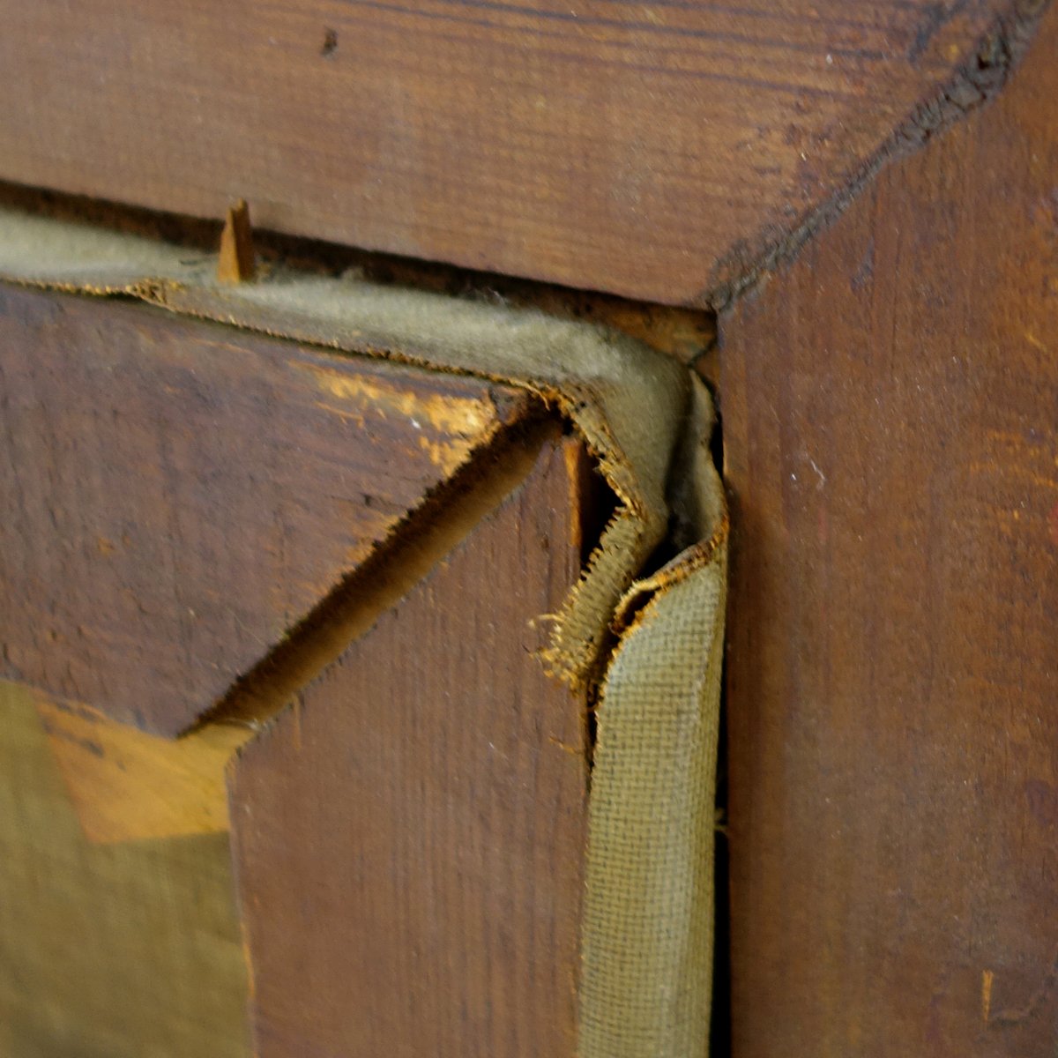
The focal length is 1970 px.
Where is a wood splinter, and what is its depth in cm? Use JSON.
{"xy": [236, 247], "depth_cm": 28.5}
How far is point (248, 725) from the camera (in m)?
0.305
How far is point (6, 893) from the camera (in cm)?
37.3
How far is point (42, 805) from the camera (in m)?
0.352
